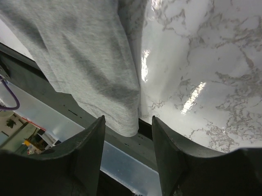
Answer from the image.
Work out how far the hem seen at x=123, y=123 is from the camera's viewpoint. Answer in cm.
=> 19
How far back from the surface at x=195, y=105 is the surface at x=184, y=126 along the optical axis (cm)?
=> 3
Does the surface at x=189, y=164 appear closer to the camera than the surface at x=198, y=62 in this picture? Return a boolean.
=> True
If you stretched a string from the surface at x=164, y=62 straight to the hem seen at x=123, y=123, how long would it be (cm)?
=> 9
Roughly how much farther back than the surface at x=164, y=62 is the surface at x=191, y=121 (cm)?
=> 4
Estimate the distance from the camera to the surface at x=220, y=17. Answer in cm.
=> 9
